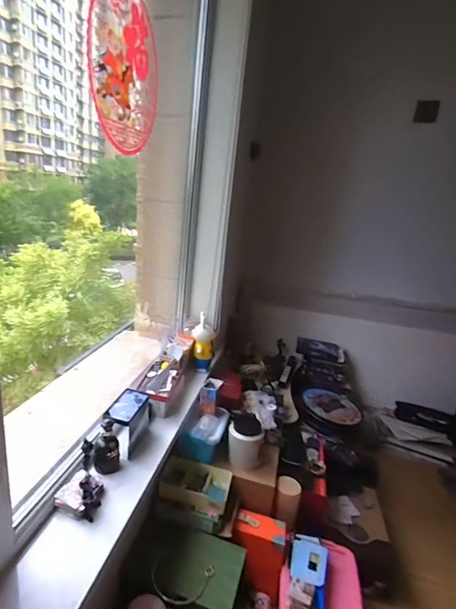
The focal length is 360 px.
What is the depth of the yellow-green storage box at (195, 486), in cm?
109.3
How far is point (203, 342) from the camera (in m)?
1.31
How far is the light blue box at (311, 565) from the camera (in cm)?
98.5
